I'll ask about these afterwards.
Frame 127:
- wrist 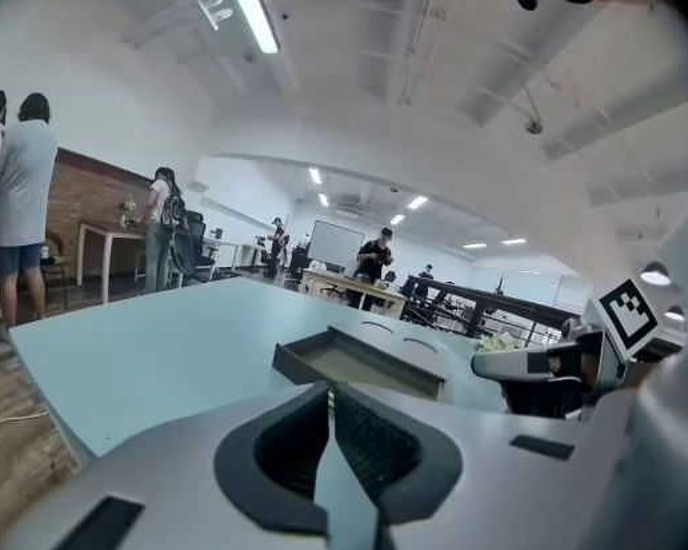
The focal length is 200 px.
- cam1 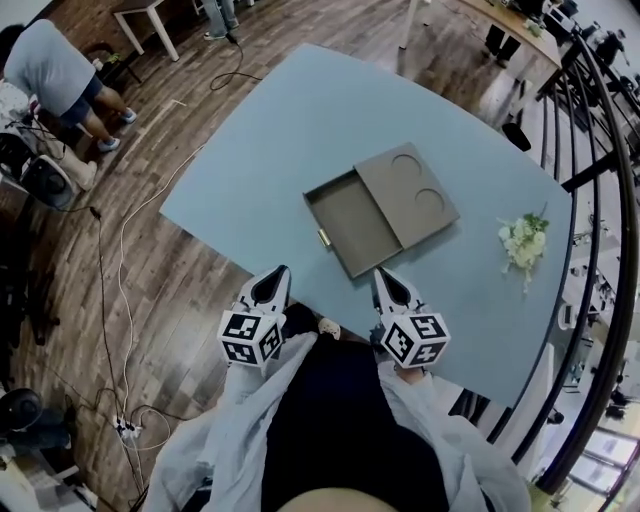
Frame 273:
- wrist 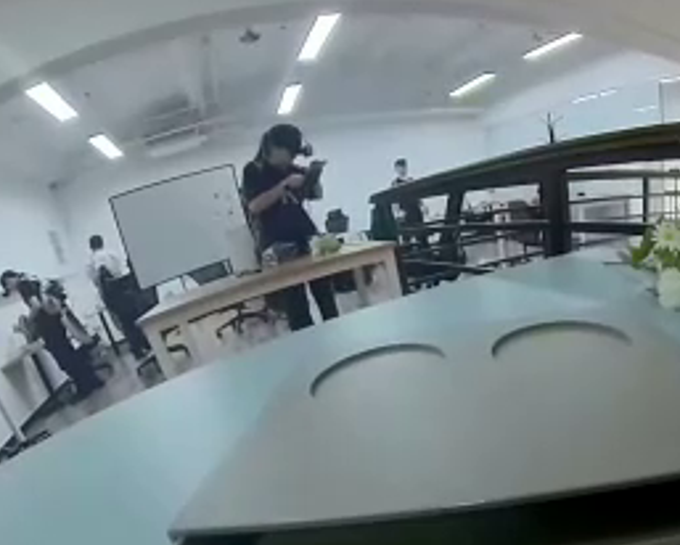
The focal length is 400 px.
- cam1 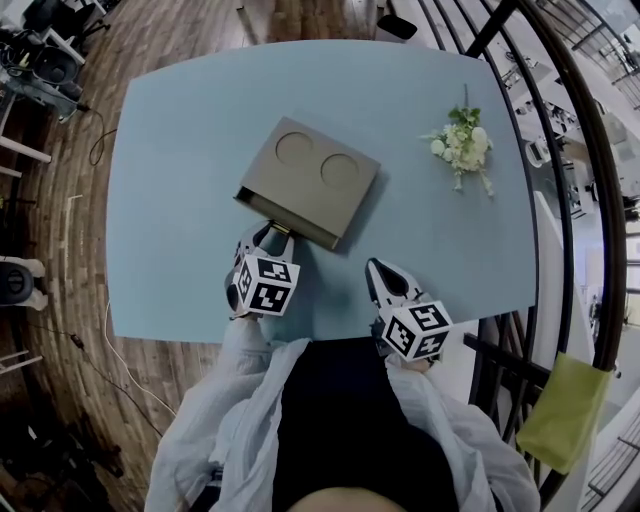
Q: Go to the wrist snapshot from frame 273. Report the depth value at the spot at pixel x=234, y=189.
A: 4.17 m.
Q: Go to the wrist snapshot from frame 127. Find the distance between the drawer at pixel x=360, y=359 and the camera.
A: 0.37 m.
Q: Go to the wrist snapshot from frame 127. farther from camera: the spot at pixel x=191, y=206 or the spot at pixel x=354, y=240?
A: The spot at pixel x=354, y=240.
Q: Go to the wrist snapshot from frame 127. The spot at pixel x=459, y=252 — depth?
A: 5.76 m.
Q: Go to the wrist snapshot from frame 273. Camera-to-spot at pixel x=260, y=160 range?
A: 2.53 m.
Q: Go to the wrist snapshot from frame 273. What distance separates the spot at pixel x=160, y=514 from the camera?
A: 0.24 m.
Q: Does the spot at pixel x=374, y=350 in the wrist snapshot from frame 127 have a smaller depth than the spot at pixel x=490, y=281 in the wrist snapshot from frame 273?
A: Yes.
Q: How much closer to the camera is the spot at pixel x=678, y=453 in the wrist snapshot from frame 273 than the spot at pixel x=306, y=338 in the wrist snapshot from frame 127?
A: 0.24 m.
